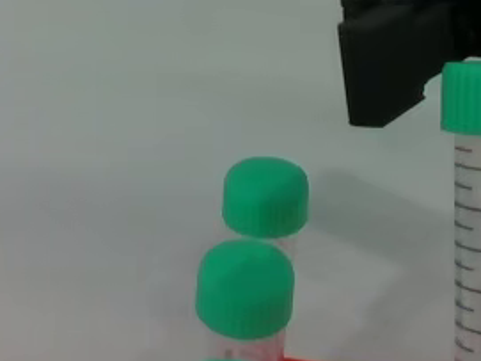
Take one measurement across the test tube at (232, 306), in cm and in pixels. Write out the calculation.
Actual size ≈ 2.0 cm
Edge pixels: (195, 301), (290, 316)
Size in the image = √((290 - 195)² + (316 - 301)²) = 96 px
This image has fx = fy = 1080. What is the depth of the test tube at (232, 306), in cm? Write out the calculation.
Distance from the camera = focal length · actual size / size in the image = 1080 · 2.0 / 96 = 22.5 cm
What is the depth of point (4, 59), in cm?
54.8
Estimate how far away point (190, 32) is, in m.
0.596
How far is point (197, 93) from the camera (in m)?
0.535
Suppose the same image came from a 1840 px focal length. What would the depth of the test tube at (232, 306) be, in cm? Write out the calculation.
Distance from the camera = focal length · actual size / size in the image = 1840 · 2.0 / 96 = 38.3 cm
